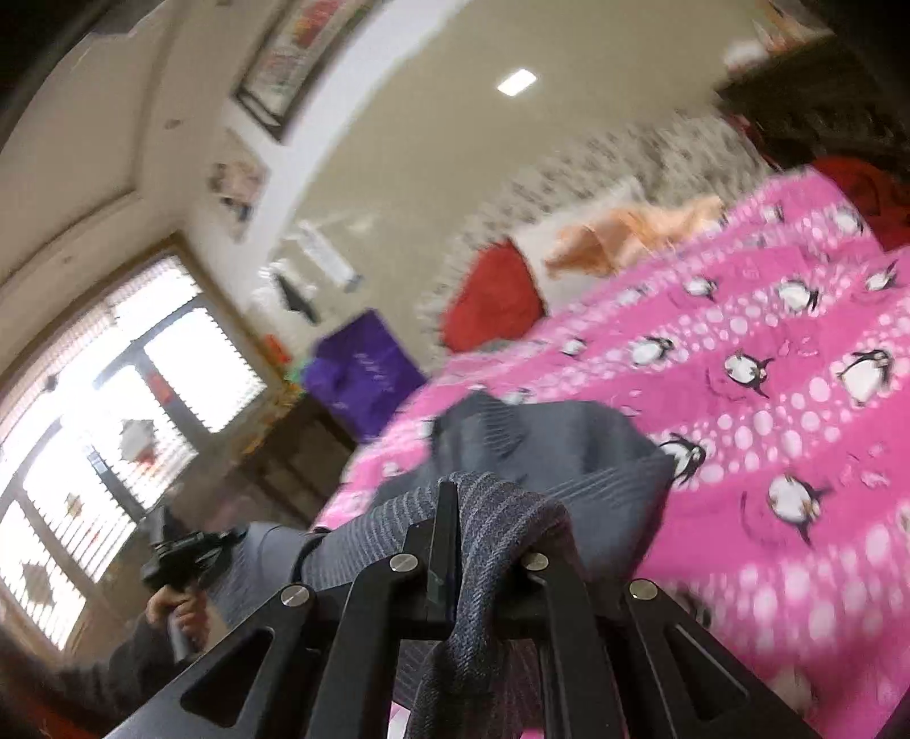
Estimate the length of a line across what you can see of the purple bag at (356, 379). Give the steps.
True size ≈ 27.9 cm
Edge pixels: (329, 408), (395, 341)
Size in pixels = √((395 - 329)² + (408 - 341)²) = 94 px
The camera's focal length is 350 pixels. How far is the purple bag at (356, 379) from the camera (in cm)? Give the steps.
Depth = focal length × true size / size in pixels = 350 × 27.9 / 94 = 103.9 cm
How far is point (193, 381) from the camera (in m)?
2.245
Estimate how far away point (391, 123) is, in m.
1.159
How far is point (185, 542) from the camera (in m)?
0.333
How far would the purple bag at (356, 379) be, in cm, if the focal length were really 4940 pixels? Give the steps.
Depth = focal length × true size / size in pixels = 4940 × 27.9 / 94 = 1466.2 cm
